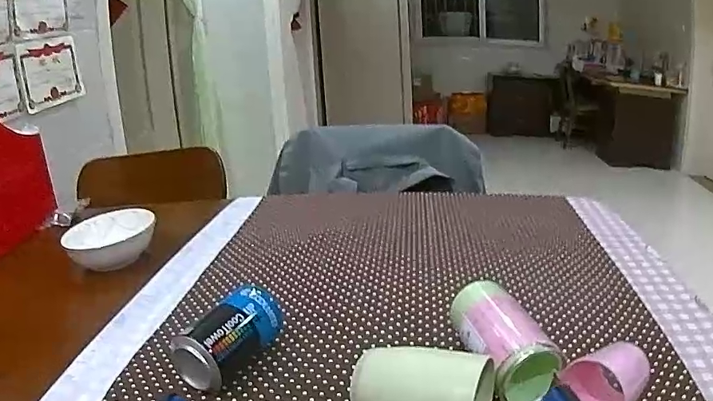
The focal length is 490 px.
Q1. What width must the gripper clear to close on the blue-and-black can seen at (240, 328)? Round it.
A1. 6 centimeters.

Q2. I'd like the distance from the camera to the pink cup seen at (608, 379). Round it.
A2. 36 centimeters.

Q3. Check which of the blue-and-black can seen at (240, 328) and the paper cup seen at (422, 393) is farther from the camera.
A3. The blue-and-black can.

